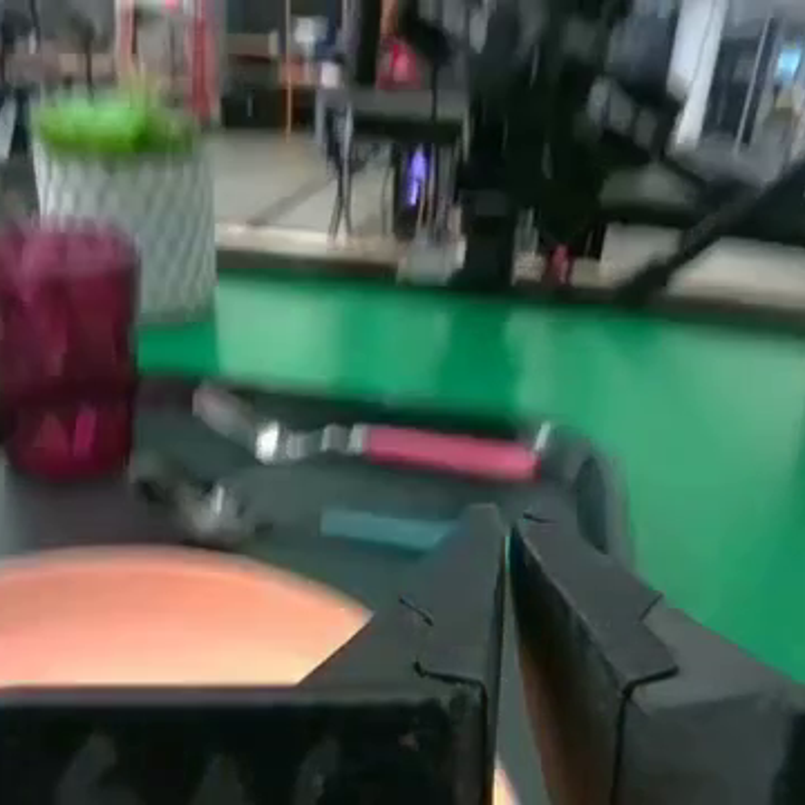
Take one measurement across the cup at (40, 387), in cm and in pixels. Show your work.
Real size: about 14.4 cm
Endpoints: (40, 226), (40, 475)
Apparent size = 475 - 226 = 249 px
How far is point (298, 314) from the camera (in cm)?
68.9
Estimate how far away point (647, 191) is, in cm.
110.0
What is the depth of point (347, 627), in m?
0.265
